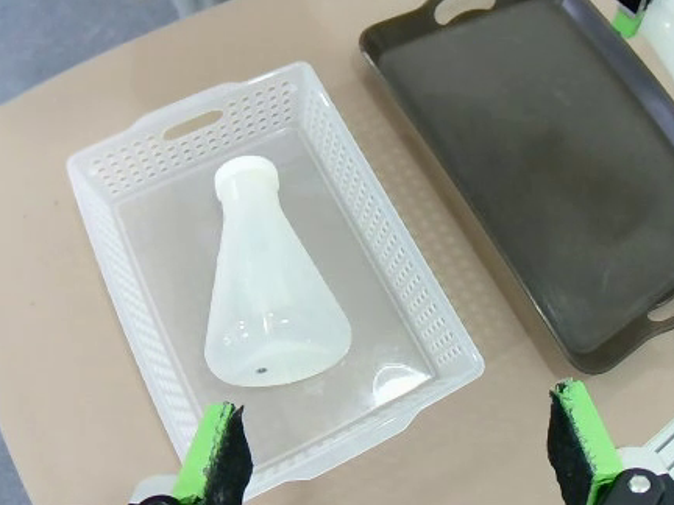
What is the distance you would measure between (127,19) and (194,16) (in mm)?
1256

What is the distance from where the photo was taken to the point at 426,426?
1.430ft

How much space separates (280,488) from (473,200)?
0.30 metres

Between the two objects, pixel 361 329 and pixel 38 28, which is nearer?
pixel 361 329

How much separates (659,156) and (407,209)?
0.945ft

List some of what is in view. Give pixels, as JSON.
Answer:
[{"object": "white mesh basket", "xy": [125, 261]}]

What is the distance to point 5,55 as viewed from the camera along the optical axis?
1559 mm

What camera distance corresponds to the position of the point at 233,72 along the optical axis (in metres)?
0.53

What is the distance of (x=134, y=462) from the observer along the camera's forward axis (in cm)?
41.3

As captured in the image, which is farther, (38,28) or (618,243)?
(38,28)

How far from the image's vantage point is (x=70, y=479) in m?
0.40

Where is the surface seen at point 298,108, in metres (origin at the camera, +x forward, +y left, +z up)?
(0.489, 0.035, 0.127)

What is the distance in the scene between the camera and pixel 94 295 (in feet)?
1.49

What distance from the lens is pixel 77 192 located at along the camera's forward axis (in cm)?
40.0

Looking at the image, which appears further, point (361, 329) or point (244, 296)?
point (361, 329)

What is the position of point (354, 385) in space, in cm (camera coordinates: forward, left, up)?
(44.4, -1.4, -10.6)

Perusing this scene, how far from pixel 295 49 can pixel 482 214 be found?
248 millimetres

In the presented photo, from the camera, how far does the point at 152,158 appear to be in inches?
17.86
